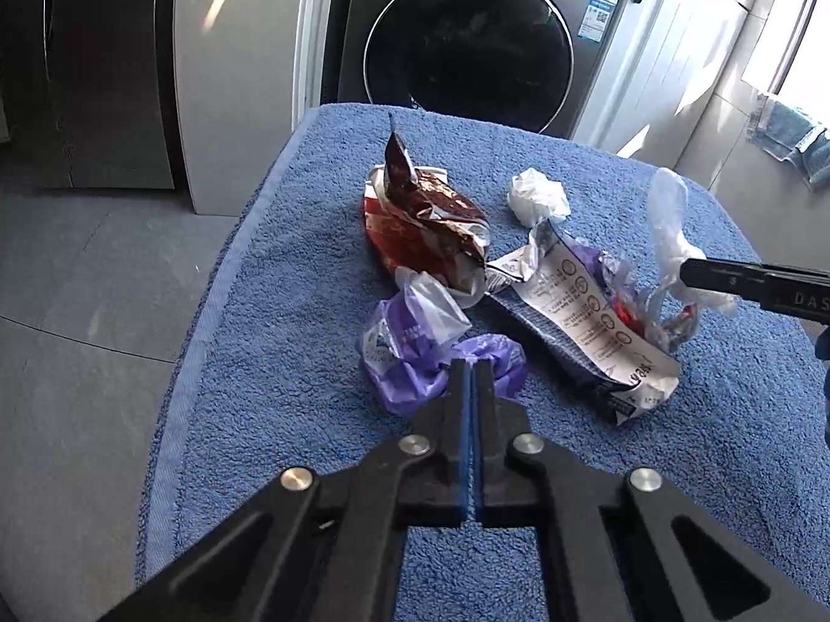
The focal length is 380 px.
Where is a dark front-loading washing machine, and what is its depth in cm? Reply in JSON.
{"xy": [478, 14], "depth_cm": 67.4}
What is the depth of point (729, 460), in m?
0.19
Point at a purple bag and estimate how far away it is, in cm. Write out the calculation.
Location: (409, 343)
Opposite edges: (396, 414), (469, 321)
Size in the image = sqrt((469 - 396)**2 + (414 - 321)**2) = 118 px
Real size ~ 5.0 cm
Distance from the camera = focal length * real size / size in the image = 380 * 5.0 / 118 = 16.1 cm
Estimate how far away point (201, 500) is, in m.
0.11
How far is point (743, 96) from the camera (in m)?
0.78
